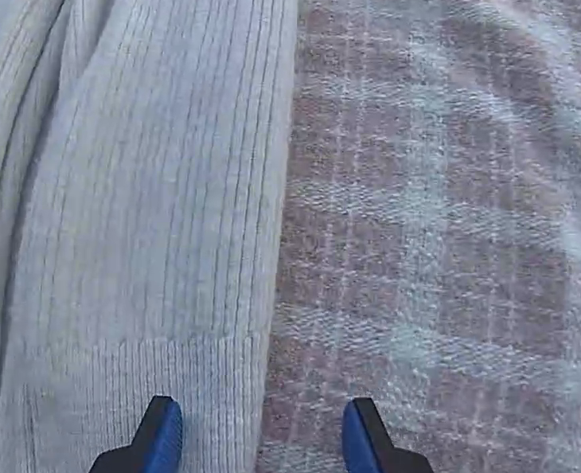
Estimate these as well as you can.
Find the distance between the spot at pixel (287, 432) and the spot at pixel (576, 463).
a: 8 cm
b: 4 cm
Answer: a
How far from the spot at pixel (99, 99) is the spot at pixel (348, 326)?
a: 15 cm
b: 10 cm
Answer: b
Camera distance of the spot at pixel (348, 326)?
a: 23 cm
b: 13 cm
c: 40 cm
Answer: b
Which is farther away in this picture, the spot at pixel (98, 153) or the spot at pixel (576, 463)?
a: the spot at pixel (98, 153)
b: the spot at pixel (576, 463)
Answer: a
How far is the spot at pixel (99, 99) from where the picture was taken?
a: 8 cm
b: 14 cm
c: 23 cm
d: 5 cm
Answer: b
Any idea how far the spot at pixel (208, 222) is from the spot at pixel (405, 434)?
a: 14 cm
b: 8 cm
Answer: b
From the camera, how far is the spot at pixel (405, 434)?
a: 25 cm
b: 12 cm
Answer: b
